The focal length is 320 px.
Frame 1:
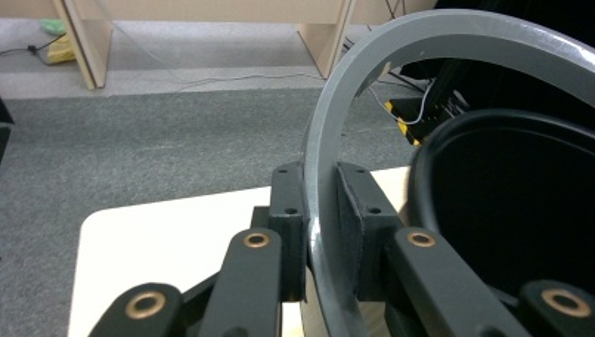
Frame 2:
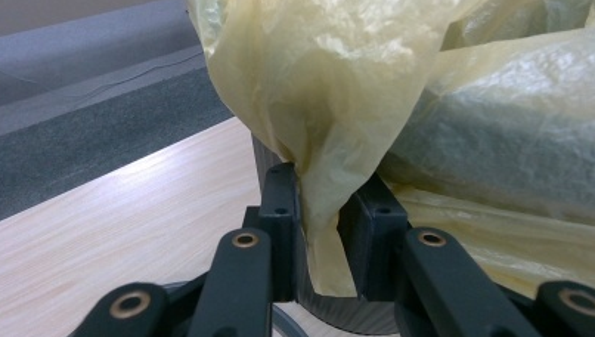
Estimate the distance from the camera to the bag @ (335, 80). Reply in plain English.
I'd estimate 0.3 ft.
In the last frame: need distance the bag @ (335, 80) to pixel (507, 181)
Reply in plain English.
Estimated: 0.2 ft.
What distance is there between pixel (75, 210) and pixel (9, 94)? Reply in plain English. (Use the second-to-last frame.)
roughly 2.4 ft
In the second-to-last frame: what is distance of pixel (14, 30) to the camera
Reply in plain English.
That's 5.4 ft.
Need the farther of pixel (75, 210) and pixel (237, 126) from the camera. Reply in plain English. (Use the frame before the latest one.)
Pixel (237, 126) is further away.
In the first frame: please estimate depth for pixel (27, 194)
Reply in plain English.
It's about 3.6 ft away.
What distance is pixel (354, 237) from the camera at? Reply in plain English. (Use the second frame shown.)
0.3 ft or so.
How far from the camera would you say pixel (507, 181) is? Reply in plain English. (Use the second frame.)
I'd say 0.3 ft.
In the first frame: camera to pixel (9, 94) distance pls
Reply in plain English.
I'd estimate 4.5 ft.
